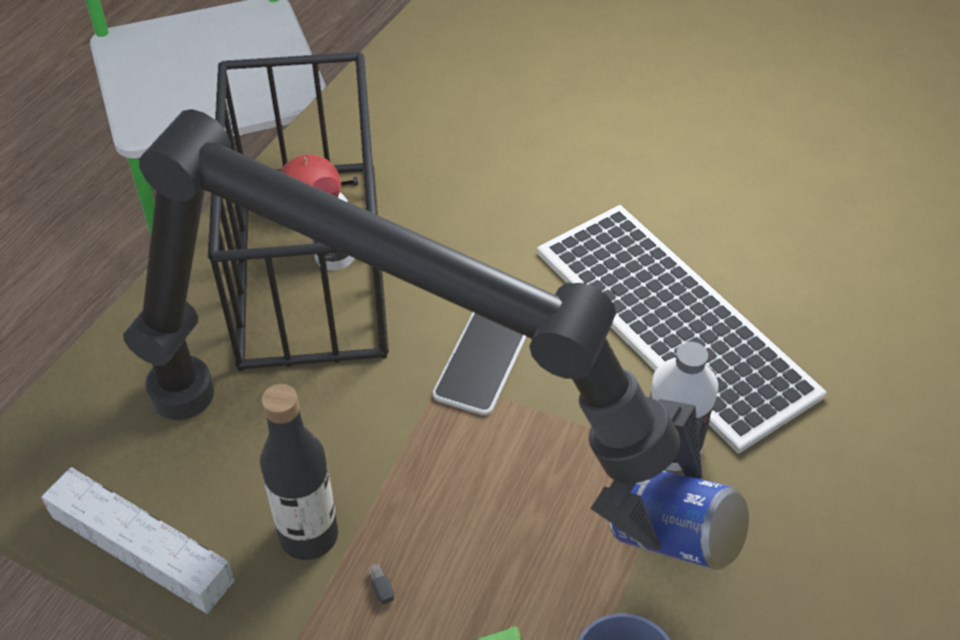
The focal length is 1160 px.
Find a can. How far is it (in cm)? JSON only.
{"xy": [693, 519], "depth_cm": 100.7}
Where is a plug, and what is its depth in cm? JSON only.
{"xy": [381, 585], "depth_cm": 112.3}
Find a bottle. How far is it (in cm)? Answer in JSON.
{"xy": [296, 479], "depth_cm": 104.7}
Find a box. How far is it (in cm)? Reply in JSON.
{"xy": [139, 540], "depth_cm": 112.3}
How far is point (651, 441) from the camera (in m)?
0.964
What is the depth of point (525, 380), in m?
1.301
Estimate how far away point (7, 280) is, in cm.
266.4
